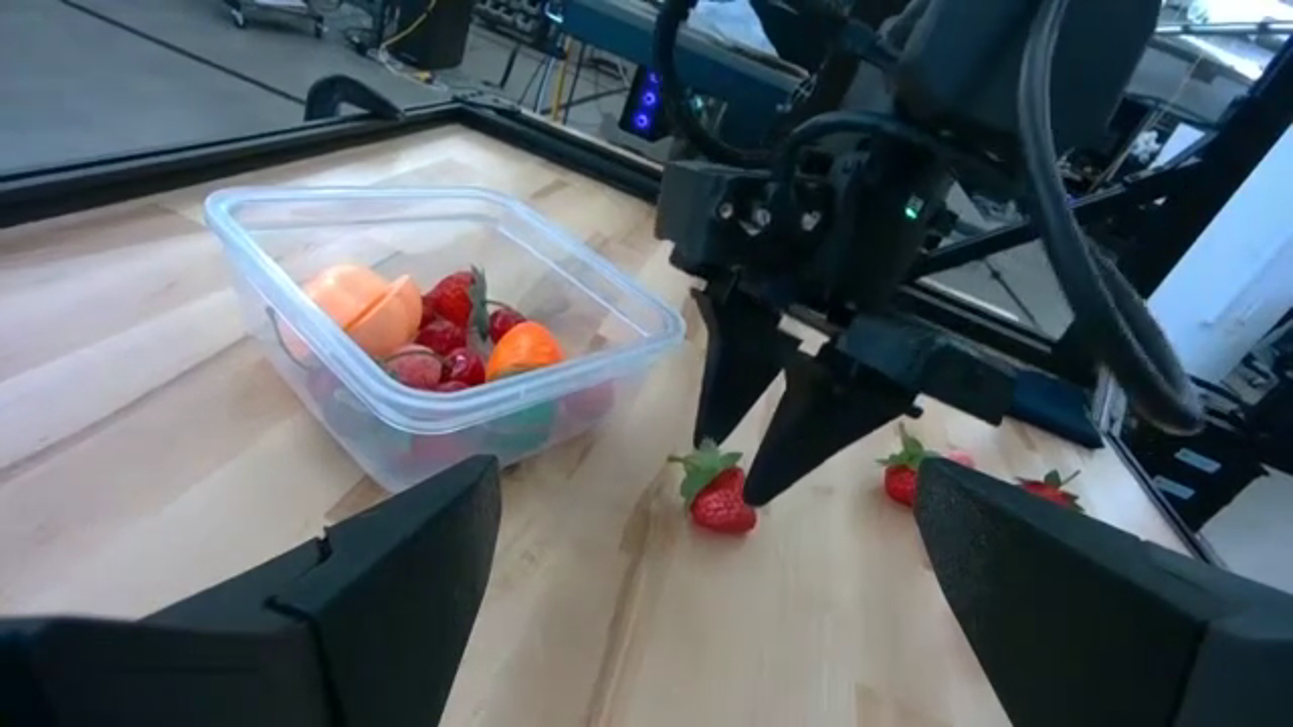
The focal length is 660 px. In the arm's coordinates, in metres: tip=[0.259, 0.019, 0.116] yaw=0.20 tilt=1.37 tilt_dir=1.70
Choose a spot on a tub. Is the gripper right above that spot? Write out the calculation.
Tub: at (435, 324)
Going straight down, the gripper lands: below the image
Offset right in the image ≈ -0.089 m
Offset up in the image ≈ 0.221 m
Image right, in the arm's axes = (cos(yaw), sin(yaw)) = (cos(0.20), sin(0.20)) = (0.980, 0.199)
Image up, in the arm's axes = (-sin(yaw), cos(yaw)) = (-0.199, 0.980)
Move = offset right × image right + offset up × image up = -0.089 × (0.980, 0.199) + 0.221 × (-0.199, 0.980) = (-0.131, 0.199) m
Goal = tip + move = (0.259, 0.019) + (-0.131, 0.199) = (0.128, 0.218) m
Length of the move = √((-0.131)² + 0.199²) = 0.238 m
Lined up (within 0.02 m)? 0.238 ≥ 0.02, so no
